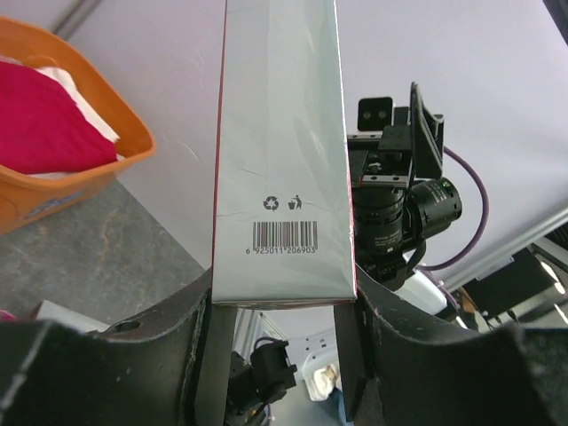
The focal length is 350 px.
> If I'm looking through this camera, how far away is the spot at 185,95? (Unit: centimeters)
It's roughly 77.7 centimeters from the lens.
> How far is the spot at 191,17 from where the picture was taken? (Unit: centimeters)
Looks like 72.6 centimeters.
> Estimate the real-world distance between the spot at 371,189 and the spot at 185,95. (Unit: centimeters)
Estimated: 59.0 centimeters.
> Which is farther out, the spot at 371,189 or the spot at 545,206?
The spot at 545,206 sits farther back.
